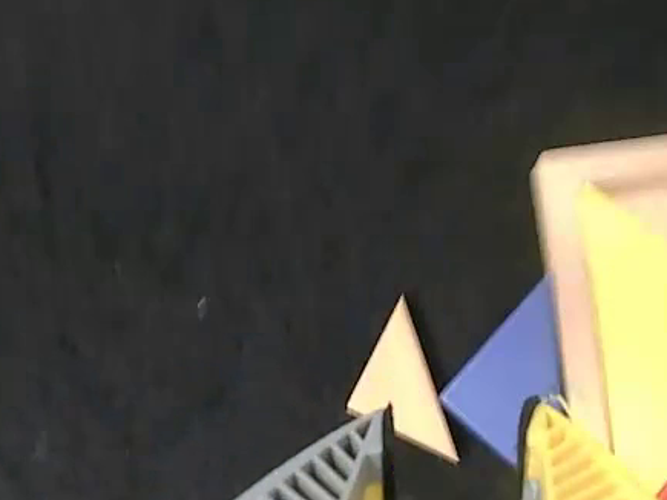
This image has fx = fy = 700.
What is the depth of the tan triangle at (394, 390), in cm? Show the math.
Physical span ≈ 2.6 cm
Opposite edges: (347, 406), (431, 378)
Span in pixels = sqrt((431 - 347)^2 + (406 - 378)^2) = 89 px
Distance = focal length * physical span / span in pixels = 700 * 2.6 / 89 = 20.4 cm
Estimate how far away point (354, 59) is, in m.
0.20
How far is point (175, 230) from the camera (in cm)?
20.6
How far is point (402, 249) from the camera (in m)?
0.20
